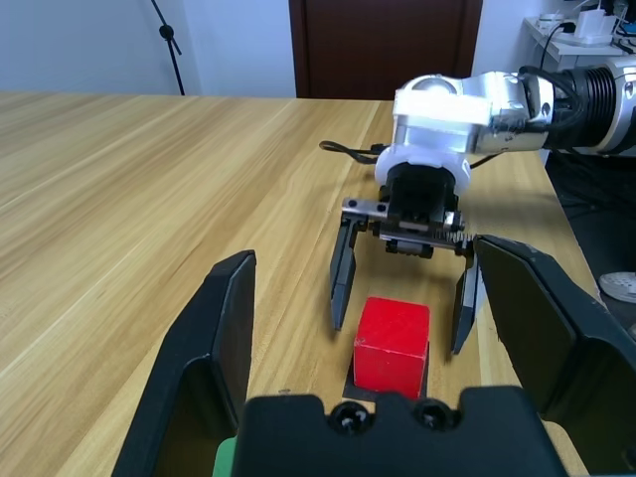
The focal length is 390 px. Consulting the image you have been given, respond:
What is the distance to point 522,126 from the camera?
0.919 feet

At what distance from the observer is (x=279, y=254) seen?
35.3 cm

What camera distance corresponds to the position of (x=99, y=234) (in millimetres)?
392

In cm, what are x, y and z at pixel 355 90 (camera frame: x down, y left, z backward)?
(-73.9, -18.0, -193.8)

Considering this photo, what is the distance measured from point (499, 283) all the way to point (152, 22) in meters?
2.192

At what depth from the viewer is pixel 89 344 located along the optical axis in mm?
276

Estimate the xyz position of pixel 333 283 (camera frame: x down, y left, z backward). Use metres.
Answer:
(0.029, -0.010, -0.264)

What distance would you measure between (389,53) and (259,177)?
1595 millimetres

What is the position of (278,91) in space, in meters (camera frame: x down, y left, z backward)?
(-0.798, 0.216, -2.106)

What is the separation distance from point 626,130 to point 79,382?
41.5cm

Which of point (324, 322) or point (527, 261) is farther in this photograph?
point (324, 322)

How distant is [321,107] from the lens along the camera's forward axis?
2.248 ft

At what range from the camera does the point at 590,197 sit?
1901 mm

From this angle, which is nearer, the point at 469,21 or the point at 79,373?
the point at 79,373

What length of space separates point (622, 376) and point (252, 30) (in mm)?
2212

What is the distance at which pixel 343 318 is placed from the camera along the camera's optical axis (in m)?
0.267

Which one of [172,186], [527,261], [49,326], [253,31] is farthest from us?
[253,31]

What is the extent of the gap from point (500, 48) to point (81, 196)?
6.238ft

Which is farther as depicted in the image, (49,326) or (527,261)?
(49,326)

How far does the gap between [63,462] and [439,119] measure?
0.269m

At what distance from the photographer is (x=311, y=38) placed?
1.858 meters

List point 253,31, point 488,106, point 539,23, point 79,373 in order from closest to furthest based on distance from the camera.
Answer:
point 488,106
point 79,373
point 539,23
point 253,31

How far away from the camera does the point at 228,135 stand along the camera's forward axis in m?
0.593
